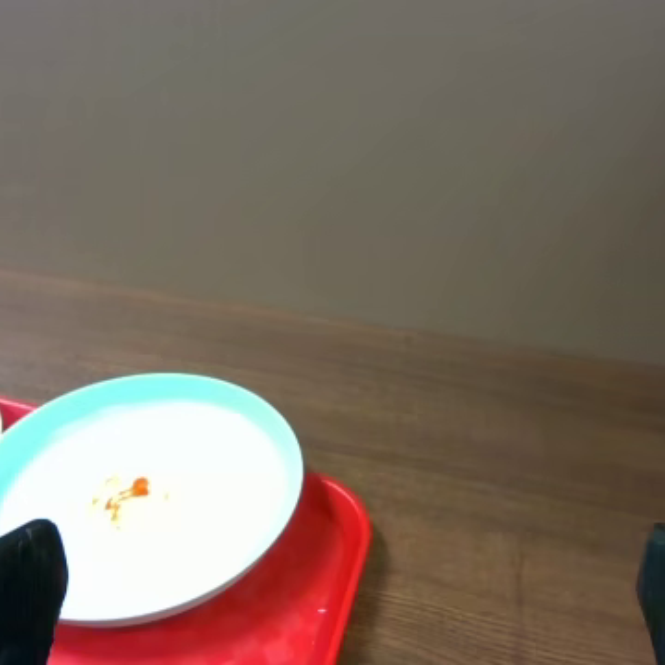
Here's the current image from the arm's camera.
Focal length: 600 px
**Do the gripper's fingertips sit more than 0.1 meters away from the red tray seen at <270, 621>, measured in a straight line?
[1] No [2] Yes**
2

**In a straight line, is the plate seen at <150, 460> more than 0.7 meters from where the gripper's fingertips are?
[1] No [2] Yes**
1

